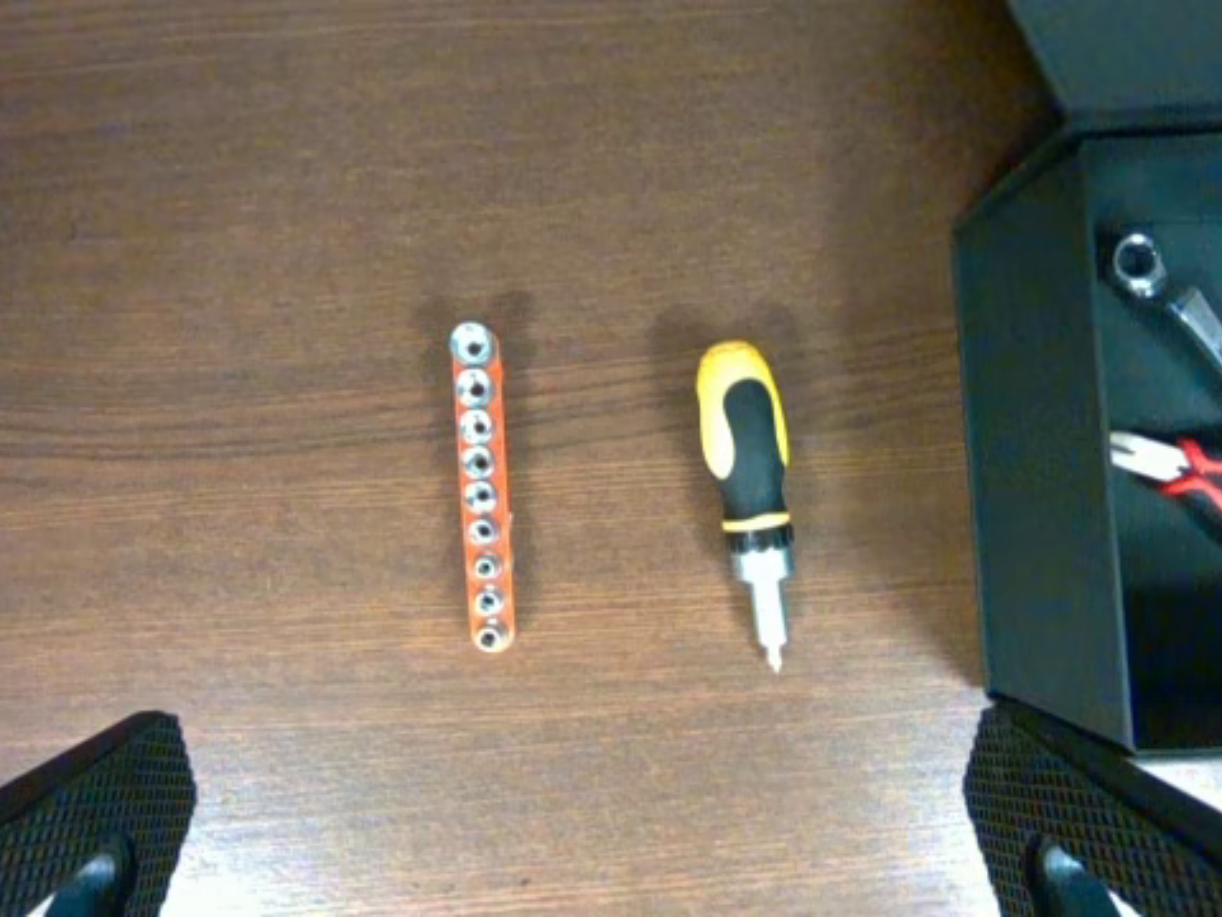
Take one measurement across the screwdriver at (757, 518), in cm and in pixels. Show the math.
Real span ≈ 11.8 cm
Edge pixels: (728, 341), (781, 658)
Span in pixels = √((781 - 728)² + (658 - 341)²) = 321 px
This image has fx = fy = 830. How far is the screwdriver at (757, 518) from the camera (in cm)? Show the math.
Distance = focal length · real span / span in pixels = 830 · 11.8 / 321 = 30.5 cm
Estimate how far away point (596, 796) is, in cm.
31.0
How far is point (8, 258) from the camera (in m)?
0.330
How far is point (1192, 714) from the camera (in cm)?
26.4
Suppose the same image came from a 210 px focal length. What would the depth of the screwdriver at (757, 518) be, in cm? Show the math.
Distance = focal length · real span / span in pixels = 210 · 11.8 / 321 = 7.7 cm
